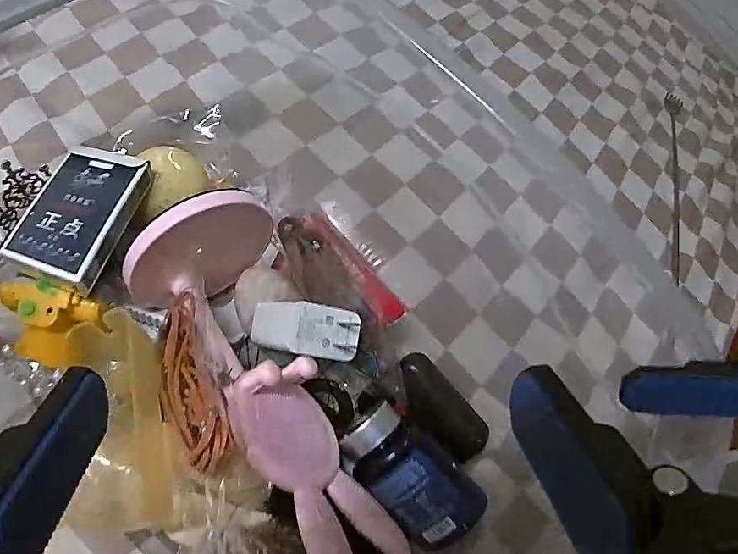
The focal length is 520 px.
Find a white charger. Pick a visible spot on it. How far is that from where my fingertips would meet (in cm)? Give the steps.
Where the fingertips would meet: pixel (303, 364), depth ≈ 13.1 cm
White charger: pixel (305, 329), depth ≈ 27.4 cm
Ahead = object depth − fingertip depth = 27.4 − 13.1 = 14.3 cm
Right of the fingertips ≈ 0.1 cm
Down from the fingertips ≈ 1.8 cm
Distance = √(ahead² + right² + down²) = √(14.3² + 0.1² + 1.8²) = 14.4 cm
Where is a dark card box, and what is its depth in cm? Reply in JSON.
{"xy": [78, 218], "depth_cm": 27.3}
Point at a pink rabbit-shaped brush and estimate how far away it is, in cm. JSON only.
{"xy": [300, 451], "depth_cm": 24.6}
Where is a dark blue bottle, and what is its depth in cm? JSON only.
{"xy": [415, 473], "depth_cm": 25.5}
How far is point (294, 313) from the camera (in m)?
0.28
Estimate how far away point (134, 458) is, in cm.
23.0
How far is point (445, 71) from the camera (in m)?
0.21
